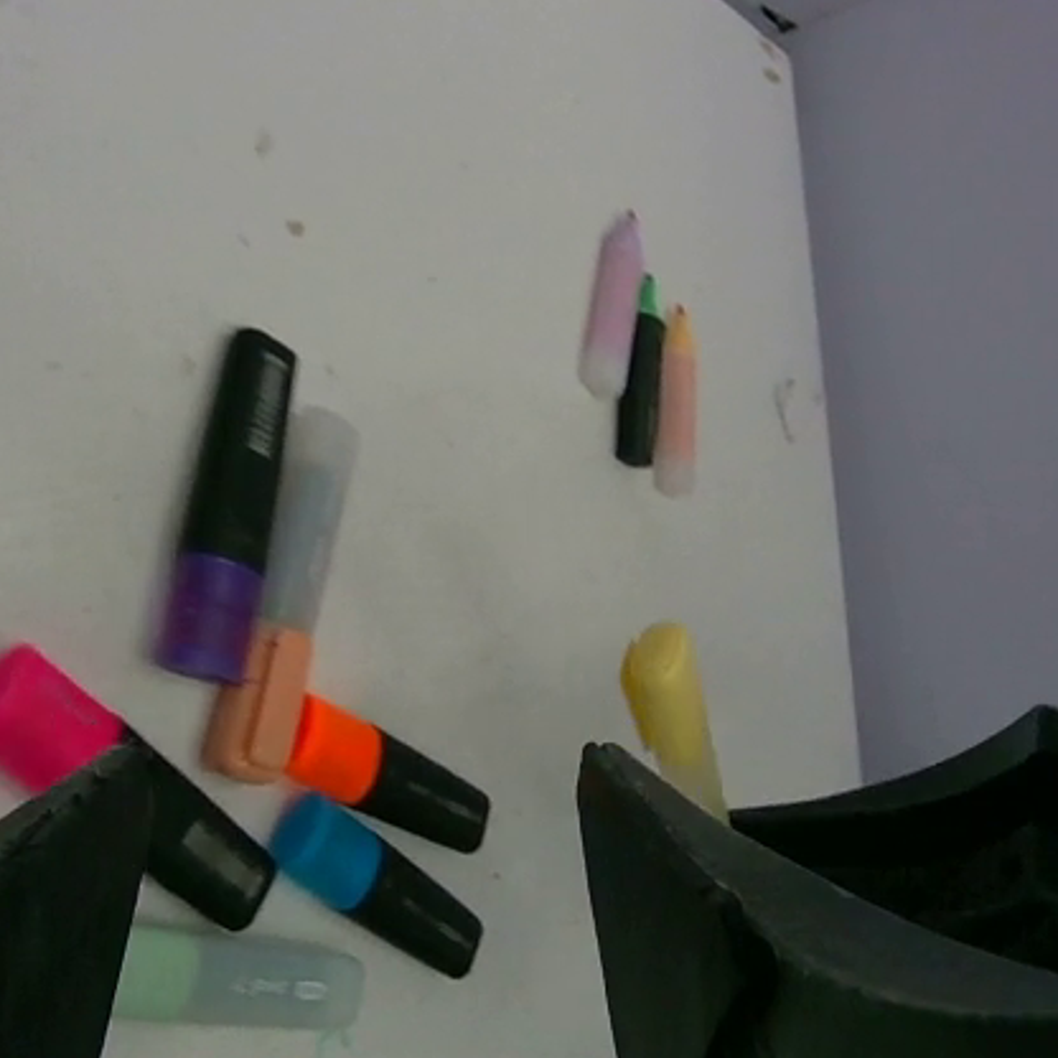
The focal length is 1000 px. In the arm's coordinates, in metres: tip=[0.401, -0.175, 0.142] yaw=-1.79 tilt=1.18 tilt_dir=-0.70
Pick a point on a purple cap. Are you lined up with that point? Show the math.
Purple cap: at (209, 614)
Where the gripper would land, going straight down: (3, 737)
Gap right in the image ~ 0.057 m
Gap up in the image ~ 0.032 m
Image right, in the arm's axes = (cos(yaw), sin(yaw)) = (cos(-1.79), sin(-1.79)) = (-0.217, -0.976)
Image up, in the arm's axes = (-sin(yaw), cos(yaw)) = (0.976, -0.217)
Move = gap right * image right + gap up * image up = 0.057 * (-0.217, -0.976) + 0.032 * (0.976, -0.217) = (0.019, -0.063) m
Target = tip + move = (0.401, -0.175) + (0.019, -0.063) = (0.420, -0.238) m
Distance to move = sqrt(0.019**2 + (-0.063)**2) = 0.066 m
Lined up (within 0.02 m)? 0.066 >= 0.02, so no
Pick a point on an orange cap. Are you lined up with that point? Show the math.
Orange cap: at (334, 759)
Where the gripper would land, going straight down: (3, 737)
Gap right in the image ~ 0.106 m
Gap up in the image ~ -0.008 m
Image right, in the arm's axes = (cos(yaw), sin(yaw)) = (cos(-1.79), sin(-1.79)) = (-0.217, -0.976)
Image up, in the arm's axes = (-sin(yaw), cos(yaw)) = (0.976, -0.217)
Move = gap right * image right + gap up * image up = 0.106 * (-0.217, -0.976) + (-0.008) * (0.976, -0.217) = (-0.031, -0.102) m
Target = tip + move = (0.401, -0.175) + (-0.031, -0.102) = (0.370, -0.277) m
Distance to move = sqrt((-0.031)**2 + (-0.102)**2) = 0.107 m
Lined up (within 0.02 m)? 0.107 >= 0.02, so no
